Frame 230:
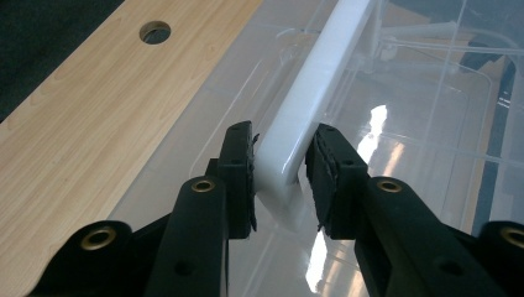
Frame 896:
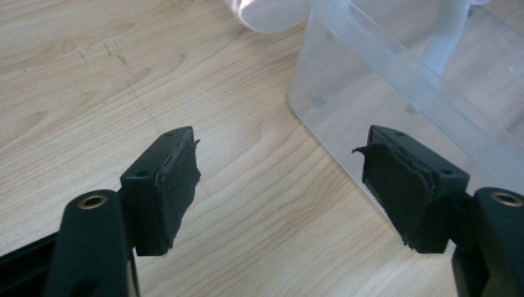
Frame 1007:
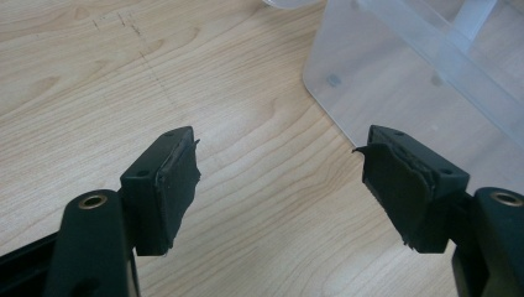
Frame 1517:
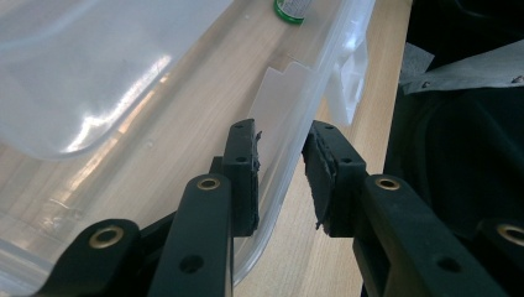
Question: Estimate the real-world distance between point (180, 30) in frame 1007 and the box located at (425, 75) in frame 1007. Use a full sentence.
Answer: Going straight from point (180, 30) in frame 1007 to the box located at (425, 75) in frame 1007 covers 195 mm.

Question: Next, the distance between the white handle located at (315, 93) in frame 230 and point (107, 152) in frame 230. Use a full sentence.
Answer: Measured point to point, the white handle located at (315, 93) in frame 230 and point (107, 152) in frame 230 are 322 mm apart.

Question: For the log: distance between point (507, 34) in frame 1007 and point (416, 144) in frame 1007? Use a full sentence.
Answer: Taking depth into account, point (507, 34) in frame 1007 and point (416, 144) in frame 1007 are 329 mm apart.

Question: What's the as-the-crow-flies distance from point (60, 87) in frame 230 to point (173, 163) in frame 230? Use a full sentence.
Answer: Point (60, 87) in frame 230 and point (173, 163) in frame 230 are 208 mm apart.

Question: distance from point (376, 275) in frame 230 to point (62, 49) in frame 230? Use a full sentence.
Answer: Taking depth into account, point (376, 275) in frame 230 and point (62, 49) in frame 230 are 1560 mm apart.

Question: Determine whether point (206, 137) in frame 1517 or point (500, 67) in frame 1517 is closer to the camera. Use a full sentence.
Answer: Comparing point (206, 137) in frame 1517 with point (500, 67) in frame 1517, the nearer to the camera is point (206, 137) in frame 1517.

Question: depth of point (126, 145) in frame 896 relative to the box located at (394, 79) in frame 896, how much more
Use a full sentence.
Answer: Compared with the box located at (394, 79) in frame 896, point (126, 145) in frame 896 is farther from the lens by 70 mm.

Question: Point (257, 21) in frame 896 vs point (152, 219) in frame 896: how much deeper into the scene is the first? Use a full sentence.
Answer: Along the viewing axis, point (257, 21) in frame 896 lies beyond point (152, 219) in frame 896 by 160 mm.

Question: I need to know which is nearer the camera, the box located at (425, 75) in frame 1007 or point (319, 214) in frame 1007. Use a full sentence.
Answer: Looking at the box located at (425, 75) in frame 1007 and point (319, 214) in frame 1007, the camera sits closer to the box located at (425, 75) in frame 1007.

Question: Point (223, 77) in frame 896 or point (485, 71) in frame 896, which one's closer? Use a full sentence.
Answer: Comparing point (485, 71) in frame 896 with point (223, 77) in frame 896, the nearer to the camera is point (223, 77) in frame 896.

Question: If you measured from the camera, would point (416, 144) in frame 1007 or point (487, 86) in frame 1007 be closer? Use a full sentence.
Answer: Between point (487, 86) in frame 1007 and point (416, 144) in frame 1007, the nearer to the camera turns out to be point (416, 144) in frame 1007.

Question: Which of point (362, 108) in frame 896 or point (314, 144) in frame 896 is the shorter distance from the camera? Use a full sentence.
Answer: In the depth comparison of point (362, 108) in frame 896 and point (314, 144) in frame 896, the closer one is point (362, 108) in frame 896.

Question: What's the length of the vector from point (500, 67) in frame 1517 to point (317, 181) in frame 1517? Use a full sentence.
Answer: Point (500, 67) in frame 1517 and point (317, 181) in frame 1517 are 335 mm apart.

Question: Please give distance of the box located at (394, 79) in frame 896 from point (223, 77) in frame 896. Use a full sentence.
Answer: The real-world distance between the box located at (394, 79) in frame 896 and point (223, 77) in frame 896 is approximately 149 mm.

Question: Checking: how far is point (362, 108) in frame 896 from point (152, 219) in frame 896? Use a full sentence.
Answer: From point (362, 108) in frame 896 to point (152, 219) in frame 896 it is 133 mm.

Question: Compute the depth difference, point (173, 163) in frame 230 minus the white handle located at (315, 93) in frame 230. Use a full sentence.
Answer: From the viewpoint, point (173, 163) in frame 230 is farther than the white handle located at (315, 93) in frame 230 by approximately 226 mm.

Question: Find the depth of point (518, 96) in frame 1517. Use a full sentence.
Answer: The camera sees point (518, 96) in frame 1517 at a depth of 248 mm.

